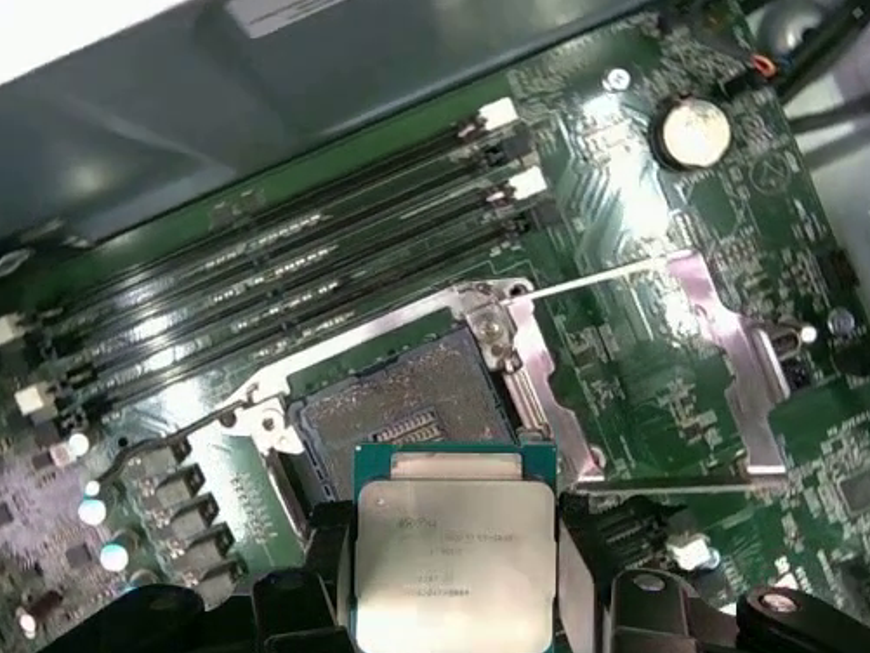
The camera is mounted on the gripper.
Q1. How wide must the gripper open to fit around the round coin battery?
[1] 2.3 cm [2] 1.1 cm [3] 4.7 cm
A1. 1

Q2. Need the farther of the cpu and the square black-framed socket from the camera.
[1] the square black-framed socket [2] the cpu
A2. 1

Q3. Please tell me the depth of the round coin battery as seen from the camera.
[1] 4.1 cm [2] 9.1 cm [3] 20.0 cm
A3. 3

